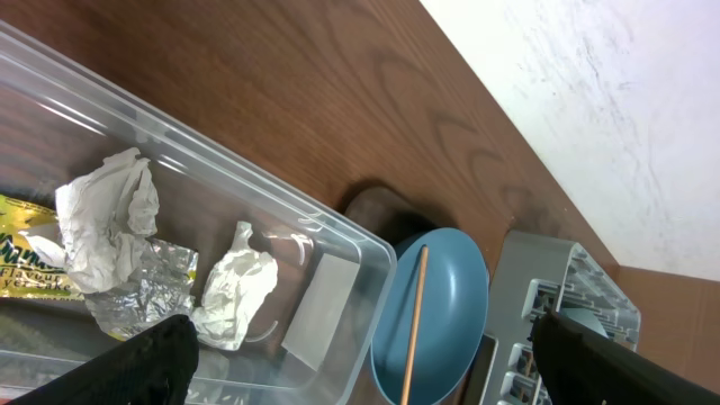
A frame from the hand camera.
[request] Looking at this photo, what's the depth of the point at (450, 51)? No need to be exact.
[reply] approx. 0.47 m
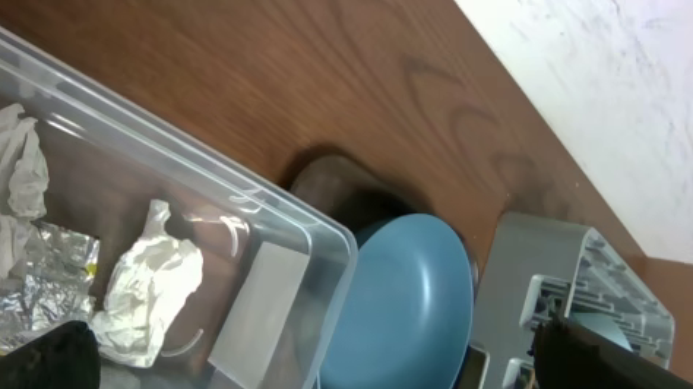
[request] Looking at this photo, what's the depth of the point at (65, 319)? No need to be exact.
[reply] approx. 0.23 m
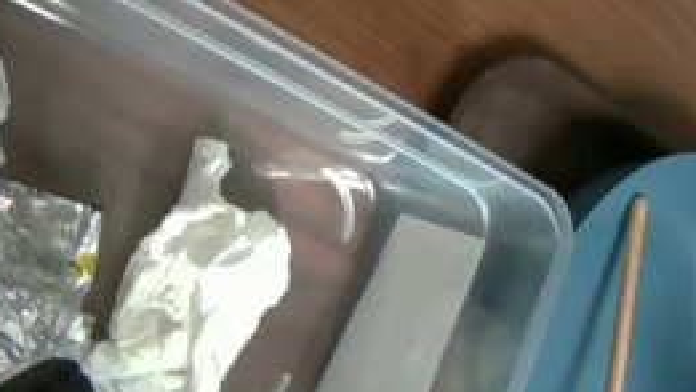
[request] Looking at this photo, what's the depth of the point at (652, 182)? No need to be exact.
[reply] approx. 0.39 m
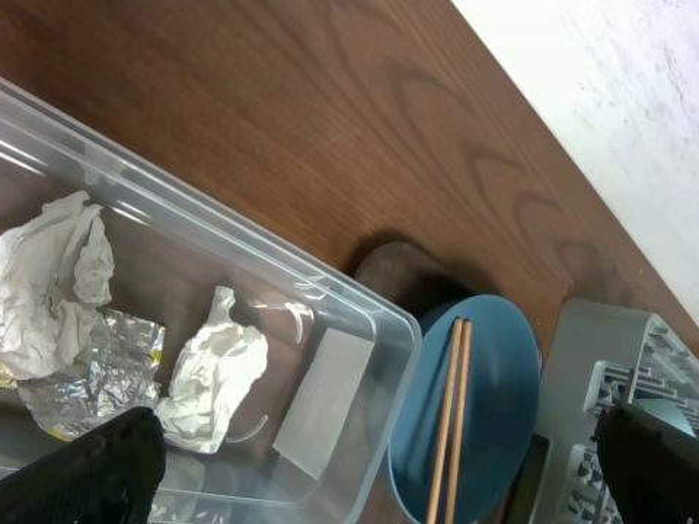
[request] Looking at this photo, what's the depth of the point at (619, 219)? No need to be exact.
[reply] approx. 0.66 m
